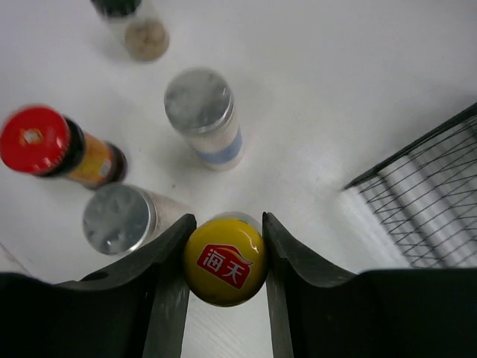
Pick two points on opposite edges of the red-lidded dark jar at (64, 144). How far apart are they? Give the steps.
Real size ≈ 5.8 cm
Edge pixels: (56, 177), (71, 121)
Apparent size = √((71 - 56)² + (177 - 121)²) = 58 px
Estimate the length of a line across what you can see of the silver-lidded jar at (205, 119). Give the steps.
Real size ≈ 5.2 cm
Edge pixels: (173, 126), (232, 114)
Apparent size = √((232 - 173)² + (126 - 114)²) = 60 px
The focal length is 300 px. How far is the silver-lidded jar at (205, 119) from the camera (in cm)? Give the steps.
Depth = focal length × real size / apparent size = 300 × 5.2 / 60 = 26.0 cm
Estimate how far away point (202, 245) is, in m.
0.108
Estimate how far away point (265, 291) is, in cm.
35.6
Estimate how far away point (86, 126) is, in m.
0.417
